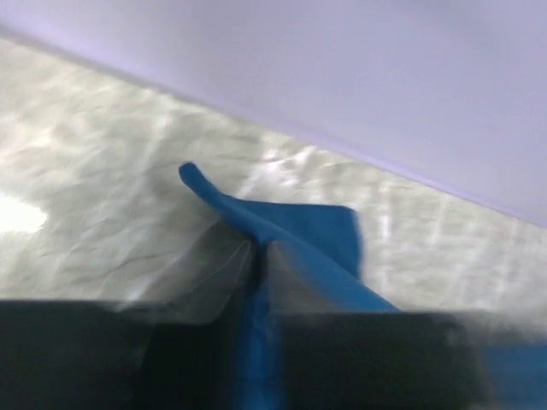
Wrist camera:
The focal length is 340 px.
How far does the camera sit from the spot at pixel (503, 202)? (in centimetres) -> 37.9
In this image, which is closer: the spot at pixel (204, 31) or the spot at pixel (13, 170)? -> spot at pixel (13, 170)
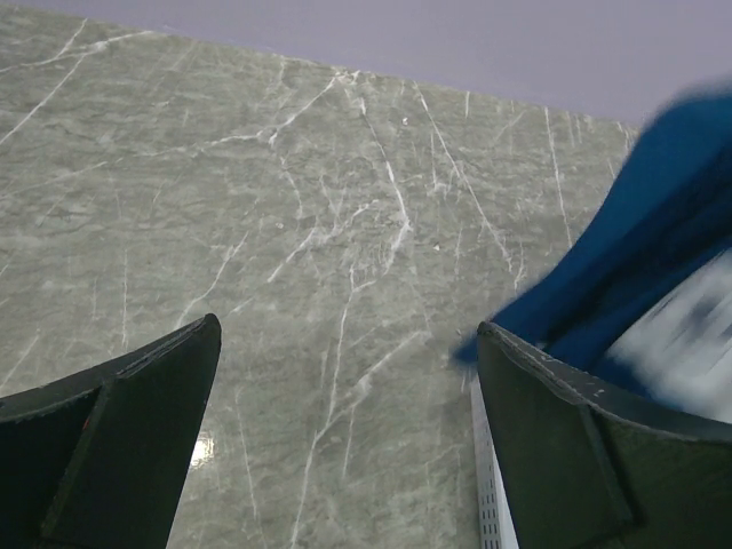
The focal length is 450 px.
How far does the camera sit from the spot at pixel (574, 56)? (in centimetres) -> 66.2
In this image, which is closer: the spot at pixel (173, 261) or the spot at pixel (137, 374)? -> spot at pixel (137, 374)
